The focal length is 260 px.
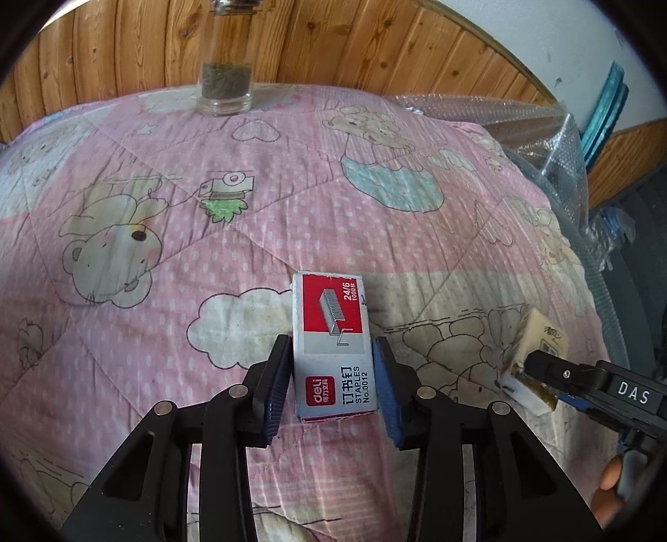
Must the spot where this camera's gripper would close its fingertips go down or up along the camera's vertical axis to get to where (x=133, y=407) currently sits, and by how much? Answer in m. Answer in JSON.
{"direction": "down", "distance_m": 0.028}

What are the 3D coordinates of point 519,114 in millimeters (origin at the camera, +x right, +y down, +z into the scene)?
(435, -372, 378)

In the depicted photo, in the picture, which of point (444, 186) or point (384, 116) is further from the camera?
point (384, 116)

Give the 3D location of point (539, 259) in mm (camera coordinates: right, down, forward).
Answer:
(264, -22, 244)

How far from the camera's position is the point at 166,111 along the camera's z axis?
211 millimetres

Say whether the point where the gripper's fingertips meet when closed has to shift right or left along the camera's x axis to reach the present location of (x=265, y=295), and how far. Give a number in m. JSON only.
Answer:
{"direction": "left", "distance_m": 0.034}

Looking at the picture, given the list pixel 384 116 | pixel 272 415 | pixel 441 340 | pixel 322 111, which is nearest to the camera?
pixel 272 415

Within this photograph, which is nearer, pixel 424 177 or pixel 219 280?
pixel 219 280

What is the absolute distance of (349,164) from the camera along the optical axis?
221 millimetres

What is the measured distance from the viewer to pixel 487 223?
0.241 meters

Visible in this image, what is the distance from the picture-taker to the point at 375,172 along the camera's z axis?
225 mm

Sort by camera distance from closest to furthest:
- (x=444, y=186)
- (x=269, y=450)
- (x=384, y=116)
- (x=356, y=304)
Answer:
(x=269, y=450) < (x=356, y=304) < (x=444, y=186) < (x=384, y=116)

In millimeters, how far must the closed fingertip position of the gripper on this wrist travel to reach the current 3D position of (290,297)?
32

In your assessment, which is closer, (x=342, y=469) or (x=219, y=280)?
(x=342, y=469)

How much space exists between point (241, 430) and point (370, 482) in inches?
3.10

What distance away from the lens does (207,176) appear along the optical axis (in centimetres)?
17.0

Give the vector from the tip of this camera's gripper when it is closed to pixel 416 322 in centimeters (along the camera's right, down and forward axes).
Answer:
(5.3, -0.6, 1.9)

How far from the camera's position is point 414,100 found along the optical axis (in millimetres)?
370

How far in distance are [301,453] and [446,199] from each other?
0.248m

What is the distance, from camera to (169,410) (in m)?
0.061

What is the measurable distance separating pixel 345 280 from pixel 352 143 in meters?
0.183

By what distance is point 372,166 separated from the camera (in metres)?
0.229

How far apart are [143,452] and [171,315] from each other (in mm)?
81

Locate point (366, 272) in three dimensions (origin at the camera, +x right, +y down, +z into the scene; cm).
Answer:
(2.3, -0.2, 16.0)

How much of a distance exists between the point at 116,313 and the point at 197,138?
0.175 metres

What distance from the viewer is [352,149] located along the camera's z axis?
239 millimetres

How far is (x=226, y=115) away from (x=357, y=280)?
23.8 centimetres
